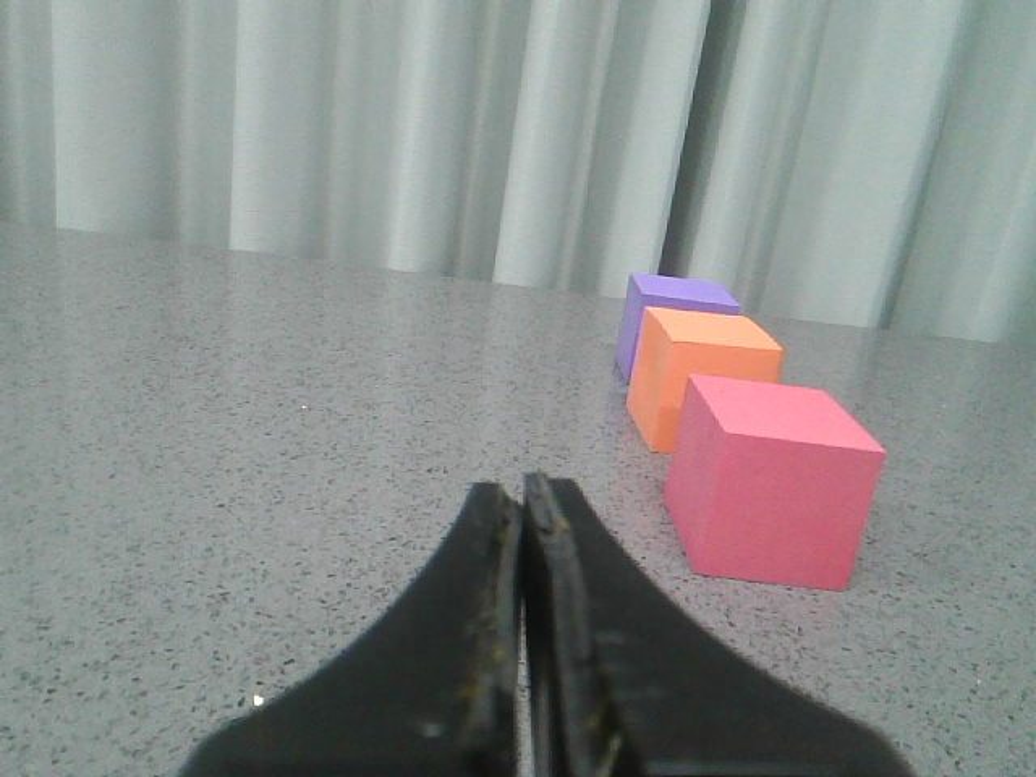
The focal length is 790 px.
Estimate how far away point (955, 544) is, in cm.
35.8
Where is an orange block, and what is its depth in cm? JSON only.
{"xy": [685, 343], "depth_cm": 39.1}
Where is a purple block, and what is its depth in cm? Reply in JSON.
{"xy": [649, 290], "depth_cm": 49.1}
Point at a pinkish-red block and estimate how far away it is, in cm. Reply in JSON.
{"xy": [774, 470], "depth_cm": 29.3}
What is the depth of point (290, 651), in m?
0.238
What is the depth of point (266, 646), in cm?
23.8
